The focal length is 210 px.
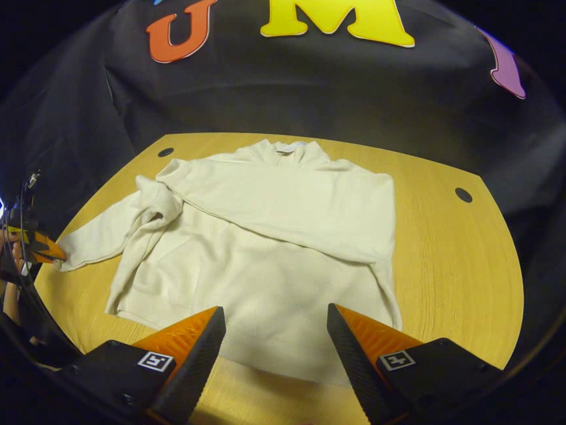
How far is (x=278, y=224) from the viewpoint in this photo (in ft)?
1.054

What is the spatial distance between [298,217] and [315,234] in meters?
0.050

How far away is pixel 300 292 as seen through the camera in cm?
23.5

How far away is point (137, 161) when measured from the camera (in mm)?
552

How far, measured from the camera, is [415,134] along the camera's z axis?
457mm

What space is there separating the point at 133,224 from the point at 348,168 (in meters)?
0.442

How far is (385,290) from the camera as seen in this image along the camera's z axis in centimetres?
22.5

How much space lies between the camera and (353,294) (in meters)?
0.237

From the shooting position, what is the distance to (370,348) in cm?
7.9

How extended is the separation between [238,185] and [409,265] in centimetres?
34.8

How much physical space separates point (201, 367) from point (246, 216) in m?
0.280

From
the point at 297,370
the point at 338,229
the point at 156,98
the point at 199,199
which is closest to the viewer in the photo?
the point at 297,370

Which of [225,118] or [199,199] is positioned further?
[225,118]

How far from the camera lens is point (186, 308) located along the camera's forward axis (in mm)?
215

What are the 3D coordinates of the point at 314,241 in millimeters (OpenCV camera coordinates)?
(44, 45, 287)

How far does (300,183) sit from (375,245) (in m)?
0.198

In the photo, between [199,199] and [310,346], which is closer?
[310,346]

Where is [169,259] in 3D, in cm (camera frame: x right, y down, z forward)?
(-15.9, 7.4, 25.7)

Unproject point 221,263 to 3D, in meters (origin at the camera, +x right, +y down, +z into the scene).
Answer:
(-0.082, 0.076, 0.262)

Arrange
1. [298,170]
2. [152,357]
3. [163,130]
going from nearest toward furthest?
[152,357]
[298,170]
[163,130]

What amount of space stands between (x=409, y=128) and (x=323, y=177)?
321 mm

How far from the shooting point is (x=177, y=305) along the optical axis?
21.8 cm

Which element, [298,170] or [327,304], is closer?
[327,304]
